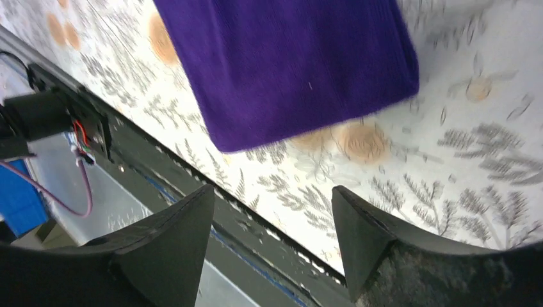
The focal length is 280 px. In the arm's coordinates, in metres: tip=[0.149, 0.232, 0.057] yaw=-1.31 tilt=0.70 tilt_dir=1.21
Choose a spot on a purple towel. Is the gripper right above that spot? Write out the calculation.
Purple towel: at (298, 64)
Spot straight below the gripper: (321, 148)
Offset right in the image ≈ -0.015 m
Offset up in the image ≈ 0.056 m
Image right, in the arm's axes = (cos(yaw), sin(yaw)) = (cos(-1.31), sin(-1.31)) = (0.258, -0.966)
Image up, in the arm's axes = (-sin(yaw), cos(yaw)) = (0.966, 0.258)
Move = offset right · image right + offset up · image up = -0.015 · (0.258, -0.966) + 0.056 · (0.966, 0.258) = (0.050, 0.029) m
Target = tip + move = (0.149, 0.232) + (0.050, 0.029) = (0.199, 0.261) m
Distance to move = √(0.050² + 0.029²) = 0.058 m
Lined up (within 0.02 m)? 0.058 ≥ 0.02, so no
